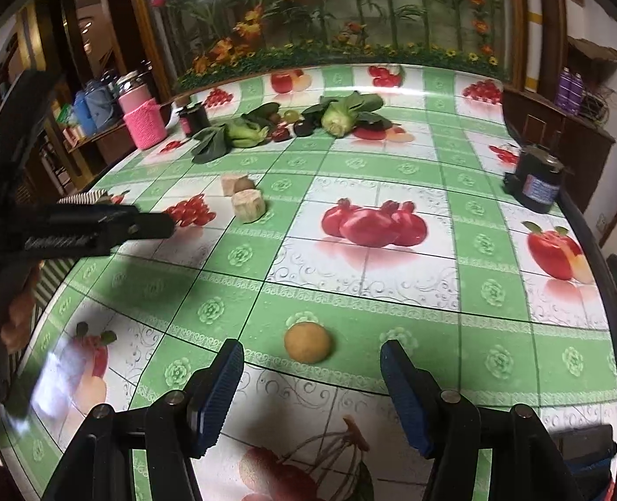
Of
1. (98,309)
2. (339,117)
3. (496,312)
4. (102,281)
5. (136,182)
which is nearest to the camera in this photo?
(496,312)

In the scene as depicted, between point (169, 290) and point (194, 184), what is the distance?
167 millimetres

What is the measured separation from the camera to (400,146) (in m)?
0.32

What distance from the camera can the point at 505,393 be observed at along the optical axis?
0.352 feet

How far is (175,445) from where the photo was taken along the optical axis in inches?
1.97

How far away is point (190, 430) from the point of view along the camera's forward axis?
61 mm

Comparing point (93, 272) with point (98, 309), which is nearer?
point (98, 309)

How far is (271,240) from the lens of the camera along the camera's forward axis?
8.63 inches

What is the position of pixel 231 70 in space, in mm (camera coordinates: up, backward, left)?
(913, -1102, 382)

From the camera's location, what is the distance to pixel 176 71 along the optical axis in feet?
3.80

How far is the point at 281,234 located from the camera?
22.2 cm

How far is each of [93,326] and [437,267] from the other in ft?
0.95

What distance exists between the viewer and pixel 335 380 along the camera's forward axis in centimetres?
13.4

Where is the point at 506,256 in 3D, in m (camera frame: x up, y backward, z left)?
(-0.001, -0.176, -0.159)

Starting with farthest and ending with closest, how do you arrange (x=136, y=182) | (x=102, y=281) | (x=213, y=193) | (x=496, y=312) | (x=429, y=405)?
(x=136, y=182)
(x=213, y=193)
(x=102, y=281)
(x=496, y=312)
(x=429, y=405)

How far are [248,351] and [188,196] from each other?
0.710 feet

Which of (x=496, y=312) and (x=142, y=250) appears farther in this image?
(x=142, y=250)

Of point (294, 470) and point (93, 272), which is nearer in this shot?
point (294, 470)

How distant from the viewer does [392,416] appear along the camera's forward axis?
0.11 m

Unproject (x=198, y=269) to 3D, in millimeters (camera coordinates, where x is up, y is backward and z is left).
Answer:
(-15, -208, 89)

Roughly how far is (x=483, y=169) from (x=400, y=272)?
0.678 feet

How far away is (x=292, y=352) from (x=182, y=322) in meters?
0.09

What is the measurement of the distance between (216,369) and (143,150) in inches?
23.64
